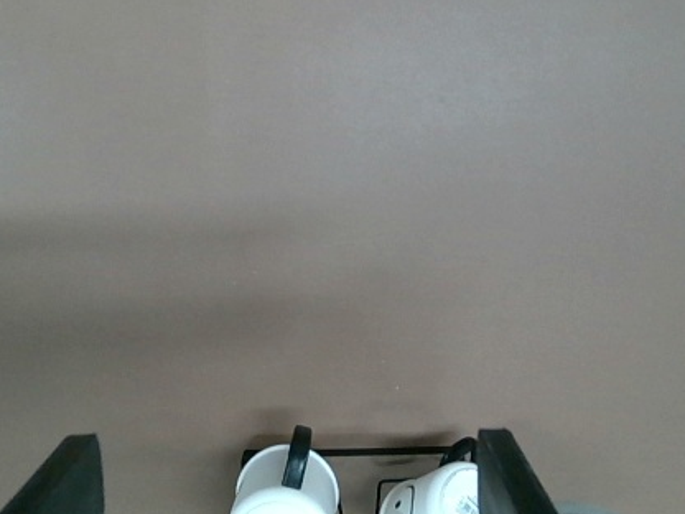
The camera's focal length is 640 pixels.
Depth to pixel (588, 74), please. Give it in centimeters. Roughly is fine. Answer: 59 centimeters.
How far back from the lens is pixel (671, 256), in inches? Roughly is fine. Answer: 25 inches.
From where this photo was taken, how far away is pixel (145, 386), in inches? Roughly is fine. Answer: 26 inches.
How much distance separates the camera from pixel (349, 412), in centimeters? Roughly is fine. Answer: 66 centimeters.
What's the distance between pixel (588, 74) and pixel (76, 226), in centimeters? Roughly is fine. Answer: 51 centimeters.
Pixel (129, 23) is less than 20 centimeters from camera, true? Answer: No.
